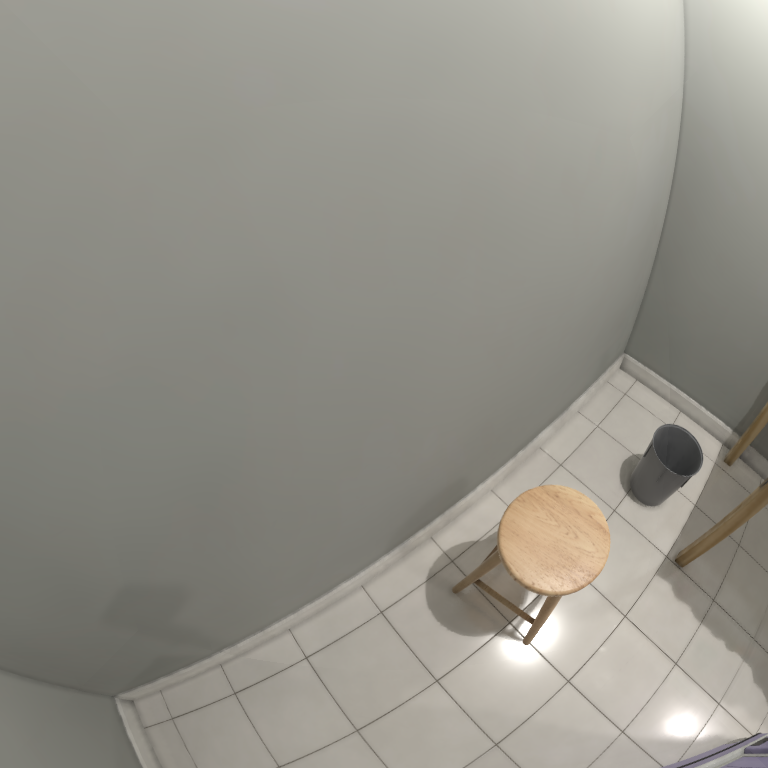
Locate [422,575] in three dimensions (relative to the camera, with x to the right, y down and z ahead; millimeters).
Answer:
(132, 658, 1127)

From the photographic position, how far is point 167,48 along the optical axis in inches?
7.26

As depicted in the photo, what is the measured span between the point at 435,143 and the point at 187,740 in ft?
5.702

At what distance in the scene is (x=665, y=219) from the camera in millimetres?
1108

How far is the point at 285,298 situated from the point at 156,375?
7.19 inches

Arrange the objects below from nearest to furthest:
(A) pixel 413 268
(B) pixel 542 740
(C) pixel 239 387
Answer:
1. (C) pixel 239 387
2. (A) pixel 413 268
3. (B) pixel 542 740

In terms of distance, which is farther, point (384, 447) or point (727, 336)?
point (727, 336)

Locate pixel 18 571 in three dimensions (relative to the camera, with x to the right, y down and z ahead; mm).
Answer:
(-617, 317, 328)

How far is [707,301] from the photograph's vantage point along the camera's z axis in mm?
1102

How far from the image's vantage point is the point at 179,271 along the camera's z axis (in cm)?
32.6

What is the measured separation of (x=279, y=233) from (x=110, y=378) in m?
0.256

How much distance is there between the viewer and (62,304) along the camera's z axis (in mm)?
258

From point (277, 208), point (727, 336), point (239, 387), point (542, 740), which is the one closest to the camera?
point (277, 208)

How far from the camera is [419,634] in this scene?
0.979m

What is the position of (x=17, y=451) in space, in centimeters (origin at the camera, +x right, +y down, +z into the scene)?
(-45.2, 8.3, 28.0)

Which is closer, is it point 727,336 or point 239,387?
point 239,387

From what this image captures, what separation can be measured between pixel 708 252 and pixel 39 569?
2193mm

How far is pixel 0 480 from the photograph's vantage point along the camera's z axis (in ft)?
0.891

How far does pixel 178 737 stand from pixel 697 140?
288.7 cm

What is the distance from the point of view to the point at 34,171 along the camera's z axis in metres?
0.175

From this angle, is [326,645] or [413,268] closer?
[413,268]

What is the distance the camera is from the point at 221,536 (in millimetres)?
588

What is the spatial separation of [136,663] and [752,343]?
2502 millimetres
